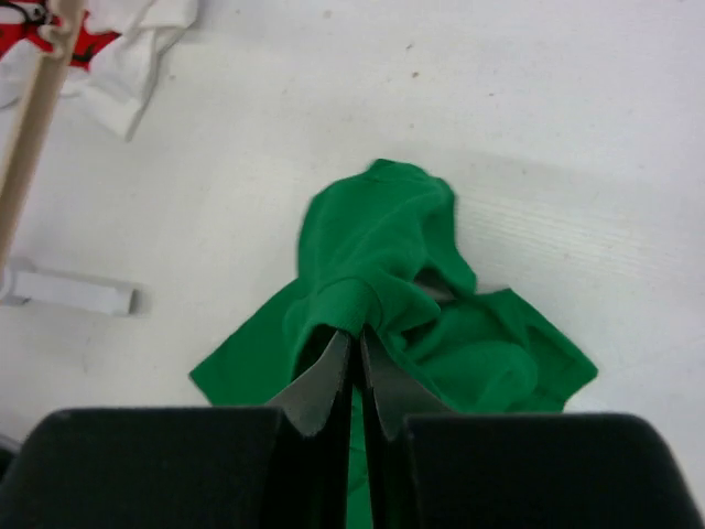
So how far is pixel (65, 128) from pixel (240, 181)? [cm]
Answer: 24.3 cm
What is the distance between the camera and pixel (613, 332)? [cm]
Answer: 35.7 cm
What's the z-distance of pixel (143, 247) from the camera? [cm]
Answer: 47.5 cm
